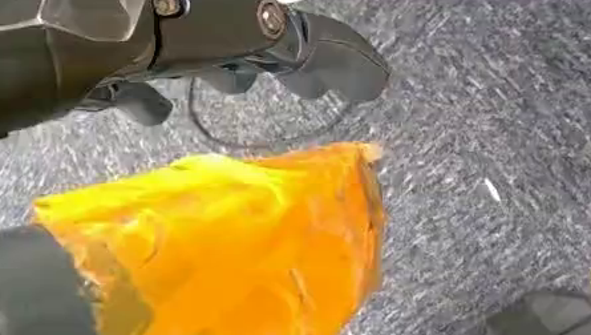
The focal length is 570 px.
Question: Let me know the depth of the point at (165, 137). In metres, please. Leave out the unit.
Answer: 0.777

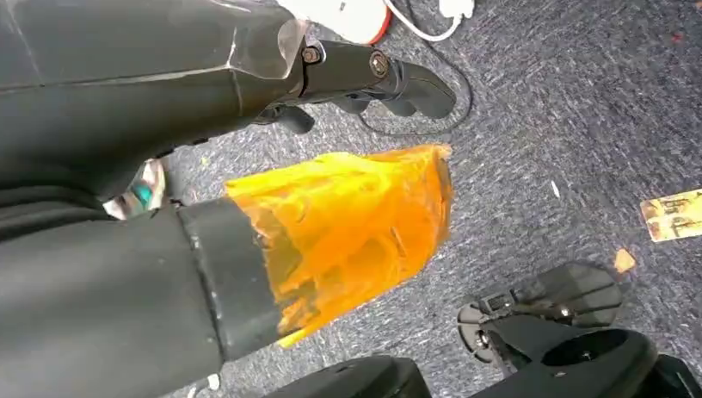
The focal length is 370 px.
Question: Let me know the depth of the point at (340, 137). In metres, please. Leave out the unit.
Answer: 0.756

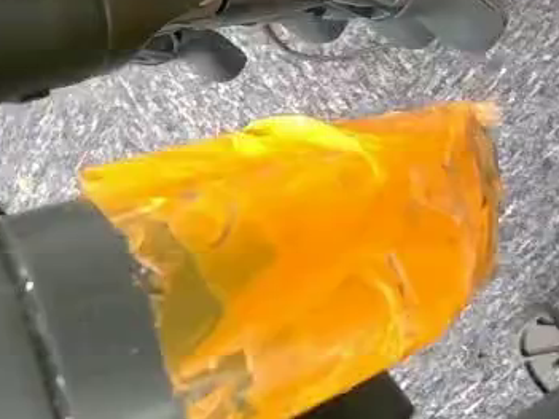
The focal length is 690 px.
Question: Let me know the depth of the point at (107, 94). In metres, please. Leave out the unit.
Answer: 0.911

